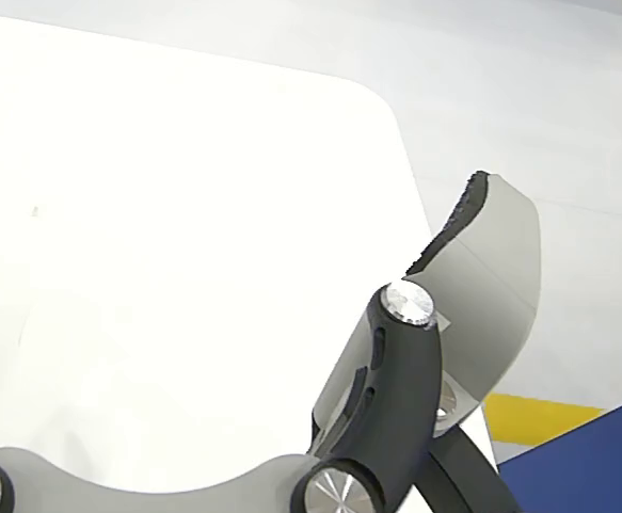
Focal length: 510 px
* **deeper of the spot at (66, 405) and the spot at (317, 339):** the spot at (317, 339)
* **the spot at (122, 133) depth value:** 1.3 ft
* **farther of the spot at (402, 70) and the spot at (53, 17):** the spot at (402, 70)
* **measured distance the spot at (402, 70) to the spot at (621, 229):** 2.6 ft
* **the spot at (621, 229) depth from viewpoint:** 5.5 ft
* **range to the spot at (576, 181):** 5.7 ft
